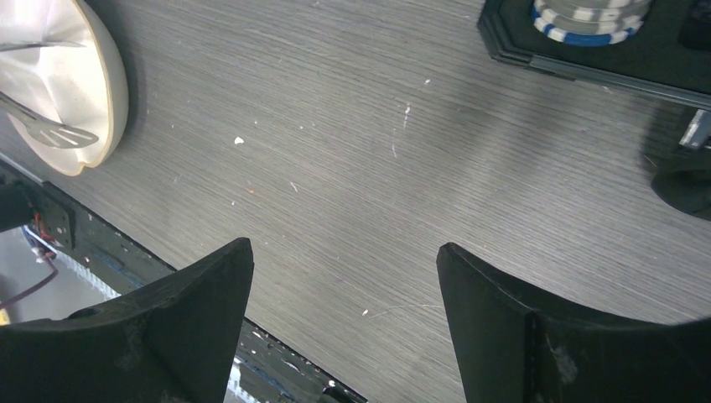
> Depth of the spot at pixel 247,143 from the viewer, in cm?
31.3 cm
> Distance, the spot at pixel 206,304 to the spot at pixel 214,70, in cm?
25.7 cm
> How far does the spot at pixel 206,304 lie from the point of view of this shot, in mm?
102 mm
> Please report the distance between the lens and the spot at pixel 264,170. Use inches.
12.4 in
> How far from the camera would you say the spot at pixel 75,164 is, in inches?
15.3 in
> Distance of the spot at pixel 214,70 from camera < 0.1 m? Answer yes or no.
No
